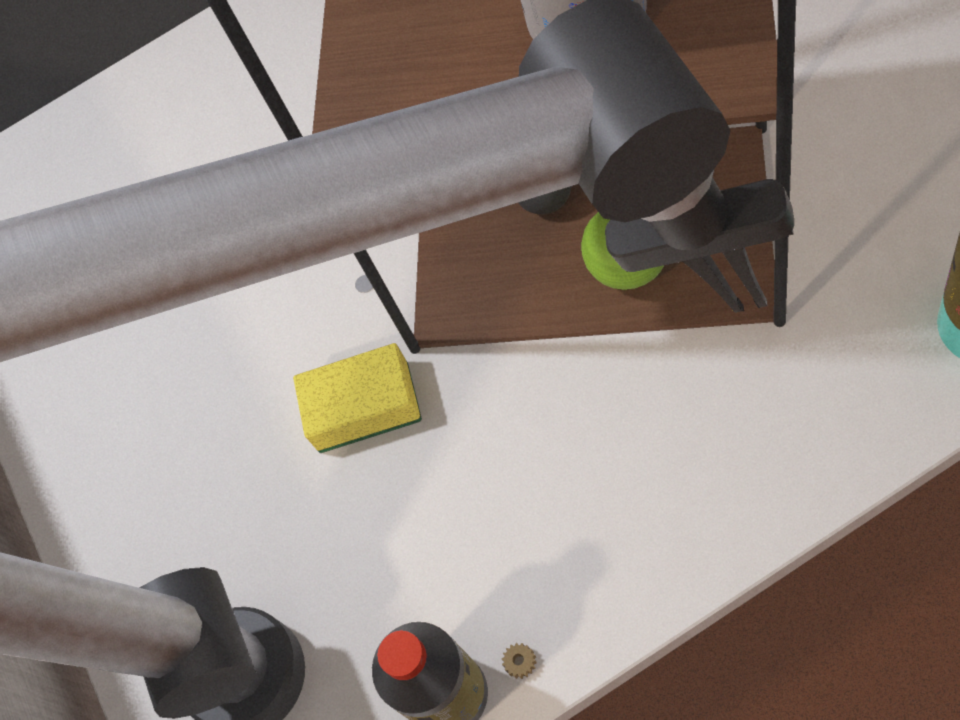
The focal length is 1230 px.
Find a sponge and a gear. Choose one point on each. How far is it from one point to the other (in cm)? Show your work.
Sponge: pixel (356, 398), depth ≈ 102.0 cm
Gear: pixel (513, 655), depth ≈ 93.1 cm
Difference across the image ≈ 23.0 cm
Depth difference = 102.0 - 93.1 = 8.9 cm
Distance = sqrt(difference across the image^2 + depth difference^2) = sqrt(23.0^2 + 8.9^2) = 24.7 cm
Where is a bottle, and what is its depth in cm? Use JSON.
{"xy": [428, 675], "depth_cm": 82.7}
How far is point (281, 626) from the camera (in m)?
0.95
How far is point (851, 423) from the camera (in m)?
0.96
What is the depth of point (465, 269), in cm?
109.0
